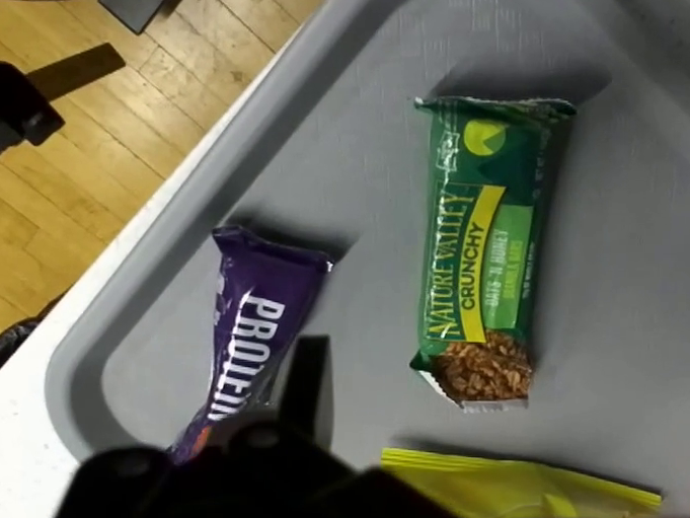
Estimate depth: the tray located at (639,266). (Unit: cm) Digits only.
29.2
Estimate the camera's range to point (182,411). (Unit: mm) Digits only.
355
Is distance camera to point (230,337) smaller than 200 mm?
no
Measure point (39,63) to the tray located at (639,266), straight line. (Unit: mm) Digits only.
1147
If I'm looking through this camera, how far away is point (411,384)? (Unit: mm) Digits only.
331
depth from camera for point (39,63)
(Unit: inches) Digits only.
47.9
